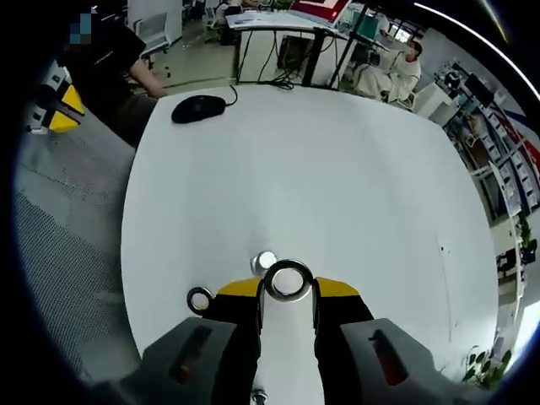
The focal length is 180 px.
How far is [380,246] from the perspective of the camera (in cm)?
24.7

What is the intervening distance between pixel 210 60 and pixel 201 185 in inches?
119.11

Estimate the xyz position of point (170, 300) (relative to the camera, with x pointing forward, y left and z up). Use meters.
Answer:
(0.166, 0.141, -0.126)

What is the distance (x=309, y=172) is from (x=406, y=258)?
23.1 centimetres

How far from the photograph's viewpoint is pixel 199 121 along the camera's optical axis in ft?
0.98

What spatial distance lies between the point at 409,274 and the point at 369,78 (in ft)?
7.50

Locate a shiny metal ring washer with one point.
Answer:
[288,279]

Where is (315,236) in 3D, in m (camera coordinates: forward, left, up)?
(0.239, -0.047, -0.049)

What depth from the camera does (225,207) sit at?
0.23 meters

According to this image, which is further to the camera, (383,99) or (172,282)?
(383,99)

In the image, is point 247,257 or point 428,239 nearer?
point 247,257

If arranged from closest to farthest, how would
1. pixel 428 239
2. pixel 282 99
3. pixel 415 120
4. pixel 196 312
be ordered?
pixel 196 312 < pixel 428 239 < pixel 282 99 < pixel 415 120

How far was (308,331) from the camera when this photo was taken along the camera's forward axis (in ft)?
0.59

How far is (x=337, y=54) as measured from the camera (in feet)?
4.39

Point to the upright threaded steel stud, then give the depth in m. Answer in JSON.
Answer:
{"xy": [264, 262], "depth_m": 0.148}

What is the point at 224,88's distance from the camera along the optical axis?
0.36 meters

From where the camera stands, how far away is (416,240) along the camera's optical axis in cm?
26.5

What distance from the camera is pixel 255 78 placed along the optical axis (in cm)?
173.5

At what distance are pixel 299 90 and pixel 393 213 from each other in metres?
0.37
